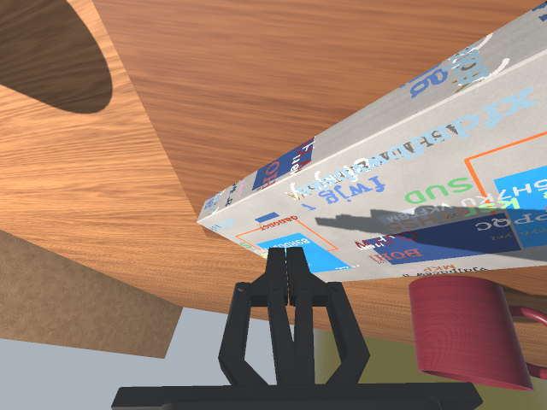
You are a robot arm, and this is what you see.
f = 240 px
The box located at (x=415, y=173) is at a depth of 112 millimeters.
The point at (x=29, y=231) appears at a camera distance of 411 millimeters.
The mug located at (x=470, y=332) has a depth from the camera of 216 millimeters.
Of the point at (x=194, y=255) and the point at (x=224, y=392), the shallower in depth is the point at (x=224, y=392).
Looking at the point at (x=36, y=183) and the point at (x=69, y=243), the camera sits closer to the point at (x=36, y=183).
Relative to the point at (x=375, y=39), the point at (x=327, y=198) is further back by 49 millimeters.
